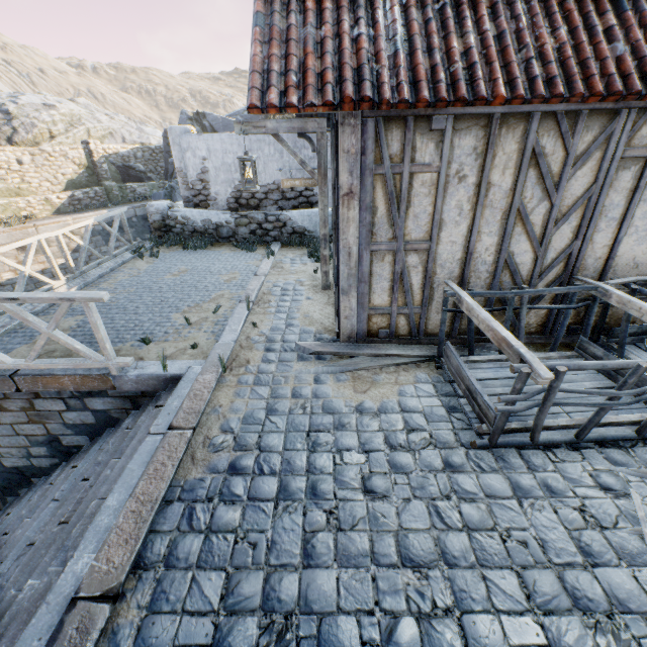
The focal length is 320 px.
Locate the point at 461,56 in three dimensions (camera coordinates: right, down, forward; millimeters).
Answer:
(1435, -2780, 3363)

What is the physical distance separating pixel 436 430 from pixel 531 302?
2.40 meters

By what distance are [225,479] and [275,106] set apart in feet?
11.8

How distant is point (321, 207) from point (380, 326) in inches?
104

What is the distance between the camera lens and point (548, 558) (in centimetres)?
229

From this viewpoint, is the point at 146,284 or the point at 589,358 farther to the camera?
the point at 146,284

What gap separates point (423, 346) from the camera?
4.55 metres

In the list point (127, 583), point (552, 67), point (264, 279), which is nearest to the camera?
point (127, 583)

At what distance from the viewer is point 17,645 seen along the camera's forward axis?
195 centimetres

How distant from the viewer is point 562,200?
377 cm

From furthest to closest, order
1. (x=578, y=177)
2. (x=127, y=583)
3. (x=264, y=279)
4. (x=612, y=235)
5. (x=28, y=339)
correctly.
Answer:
(x=264, y=279) > (x=28, y=339) > (x=612, y=235) > (x=578, y=177) > (x=127, y=583)

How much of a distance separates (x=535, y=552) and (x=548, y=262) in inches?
130

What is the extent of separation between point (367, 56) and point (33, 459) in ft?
24.6

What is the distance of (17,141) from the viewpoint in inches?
750

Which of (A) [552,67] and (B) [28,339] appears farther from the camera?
(B) [28,339]

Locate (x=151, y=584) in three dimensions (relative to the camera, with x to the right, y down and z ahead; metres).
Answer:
(-1.18, 1.80, 2.22)

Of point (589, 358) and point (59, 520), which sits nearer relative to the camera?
point (59, 520)

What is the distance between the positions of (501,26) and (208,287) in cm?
610

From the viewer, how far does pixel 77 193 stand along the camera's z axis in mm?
16641

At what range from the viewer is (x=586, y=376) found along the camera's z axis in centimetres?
383

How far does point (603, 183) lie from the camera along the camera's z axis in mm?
3668

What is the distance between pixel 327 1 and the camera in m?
3.57

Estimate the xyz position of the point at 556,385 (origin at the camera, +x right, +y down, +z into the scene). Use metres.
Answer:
(1.85, 0.49, 2.57)
